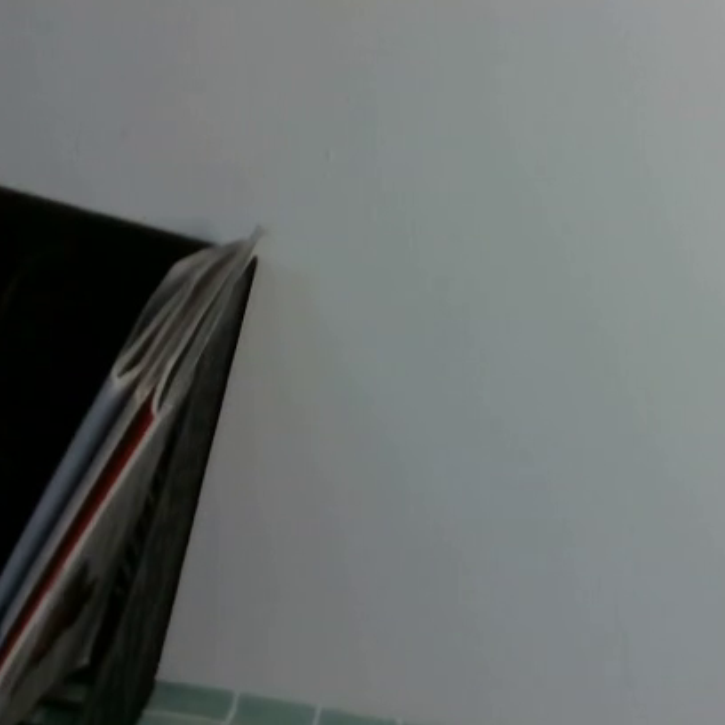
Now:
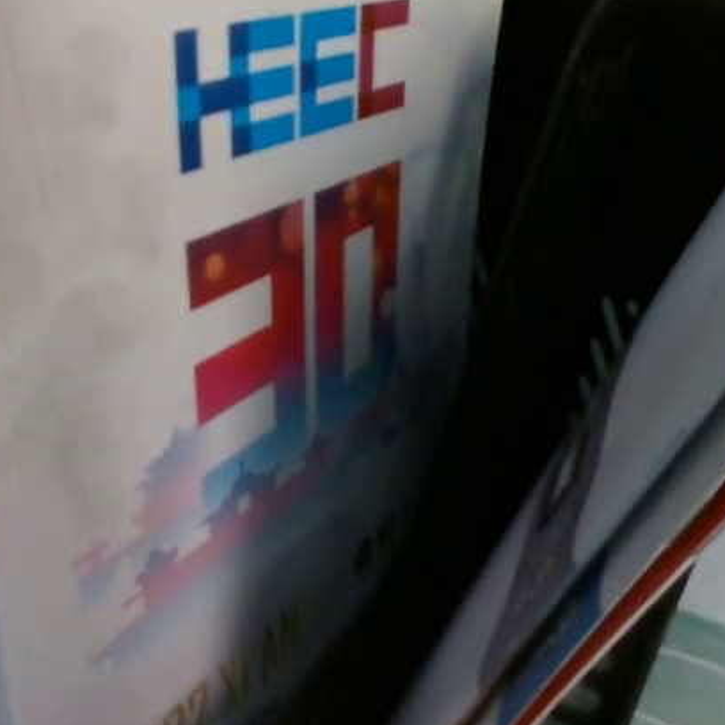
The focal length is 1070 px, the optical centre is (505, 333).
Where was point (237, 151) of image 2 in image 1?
out of view
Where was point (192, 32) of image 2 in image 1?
out of view
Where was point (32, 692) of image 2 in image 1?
out of view
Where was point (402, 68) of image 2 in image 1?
out of view
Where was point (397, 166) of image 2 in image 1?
out of view
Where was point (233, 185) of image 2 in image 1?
out of view
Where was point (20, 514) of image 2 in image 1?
out of view
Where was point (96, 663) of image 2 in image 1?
out of view
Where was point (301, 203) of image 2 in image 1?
out of view
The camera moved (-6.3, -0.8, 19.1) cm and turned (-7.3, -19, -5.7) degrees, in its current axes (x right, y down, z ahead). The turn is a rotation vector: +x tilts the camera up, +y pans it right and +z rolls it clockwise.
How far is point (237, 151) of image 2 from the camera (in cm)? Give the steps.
Match in image 1: out of view, so can't triangulate
Estimated depth ≈ 25.4 cm
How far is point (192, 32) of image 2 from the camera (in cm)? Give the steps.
Match in image 1: out of view, so can't triangulate
Estimated depth ≈ 23.3 cm
